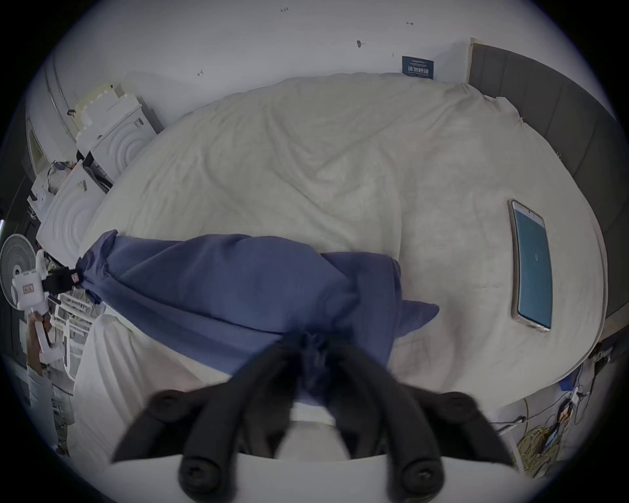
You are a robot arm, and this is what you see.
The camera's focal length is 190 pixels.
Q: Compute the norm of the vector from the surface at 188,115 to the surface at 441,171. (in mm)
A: Looks like 1383 millimetres.
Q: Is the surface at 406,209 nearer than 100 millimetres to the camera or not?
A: No
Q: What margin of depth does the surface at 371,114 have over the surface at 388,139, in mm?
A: The surface at 371,114 sits 49 millimetres further back.
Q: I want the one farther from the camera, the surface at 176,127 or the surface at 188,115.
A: My answer is the surface at 188,115.
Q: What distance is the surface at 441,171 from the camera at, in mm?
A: Its depth is about 189 millimetres.
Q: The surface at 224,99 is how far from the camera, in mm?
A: Maybe 732 millimetres.
